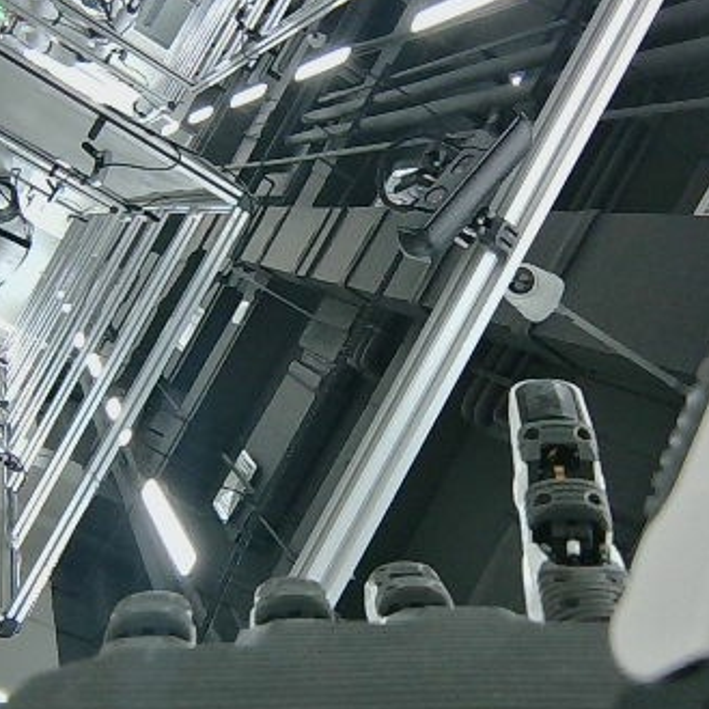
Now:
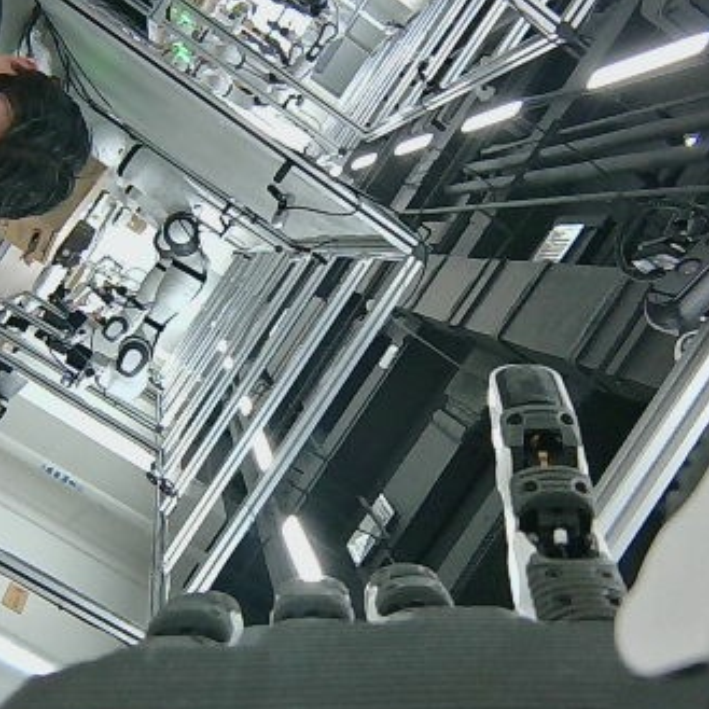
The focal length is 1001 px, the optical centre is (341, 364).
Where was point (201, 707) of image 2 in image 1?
on the gripper
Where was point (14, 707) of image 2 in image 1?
on the gripper
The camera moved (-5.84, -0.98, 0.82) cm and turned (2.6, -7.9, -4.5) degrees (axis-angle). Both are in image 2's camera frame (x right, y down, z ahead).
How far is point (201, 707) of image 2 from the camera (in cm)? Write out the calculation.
Match in image 1: it moves with the camera, so can't triangulate
Estimated depth ~ 9.9 cm
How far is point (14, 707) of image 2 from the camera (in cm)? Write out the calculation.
Match in image 1: it moves with the camera, so can't triangulate
Estimated depth ~ 9.9 cm
